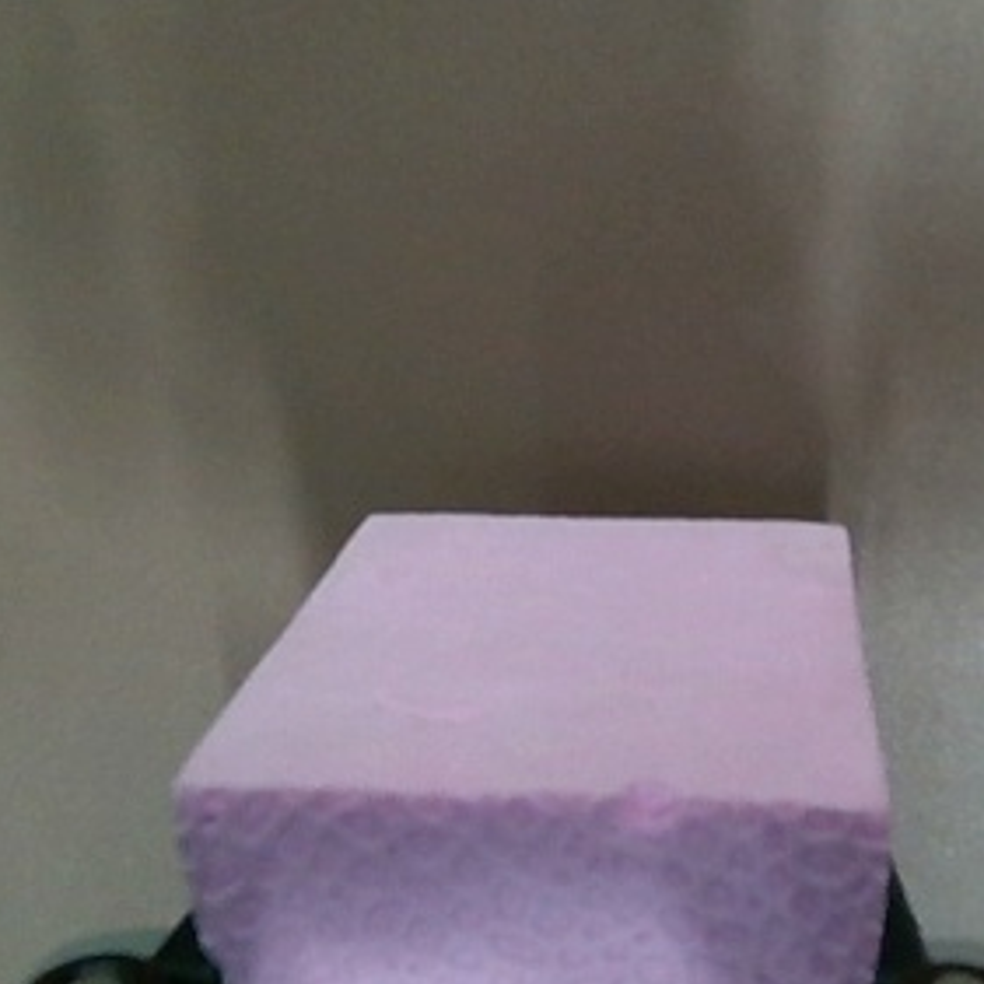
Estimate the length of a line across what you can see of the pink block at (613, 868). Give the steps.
Actual span: about 5.8 cm
Edges: (190, 868), (884, 868)
Apparent span = 884 - 190 = 694 px
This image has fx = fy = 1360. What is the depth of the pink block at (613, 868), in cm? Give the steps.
Depth = focal length * actual span / apparent span = 1360 * 5.8 / 694 = 11.4 cm
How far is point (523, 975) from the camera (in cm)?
11.5
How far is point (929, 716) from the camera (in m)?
0.18
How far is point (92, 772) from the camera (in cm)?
21.0
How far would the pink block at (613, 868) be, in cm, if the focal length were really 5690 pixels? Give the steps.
Depth = focal length * actual span / apparent span = 5690 * 5.8 / 694 = 47.6 cm
